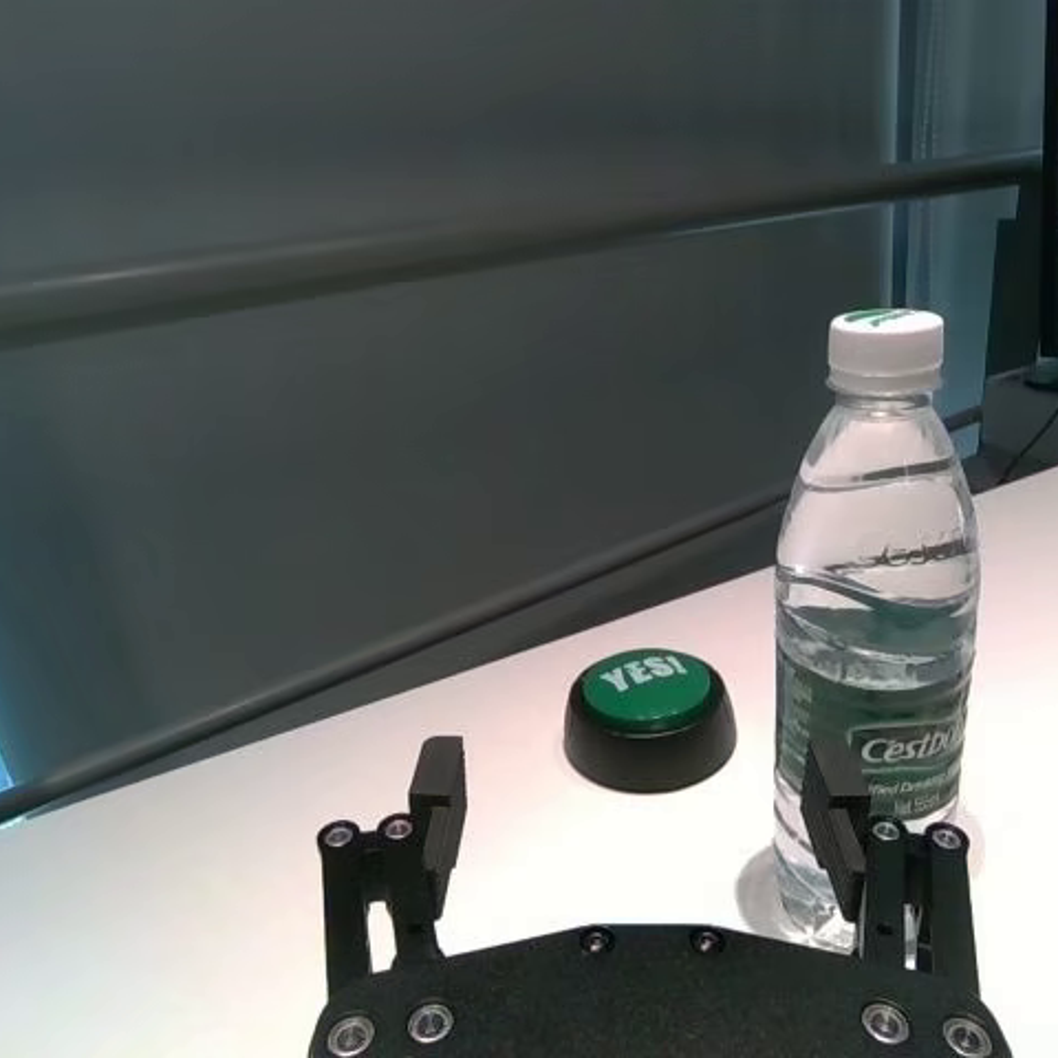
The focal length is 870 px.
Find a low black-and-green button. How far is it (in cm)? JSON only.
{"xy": [649, 728], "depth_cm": 39.5}
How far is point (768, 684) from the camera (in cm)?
47.7
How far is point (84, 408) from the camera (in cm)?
68.7
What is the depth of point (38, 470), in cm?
68.4
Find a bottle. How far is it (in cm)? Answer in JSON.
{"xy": [878, 545], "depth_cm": 24.8}
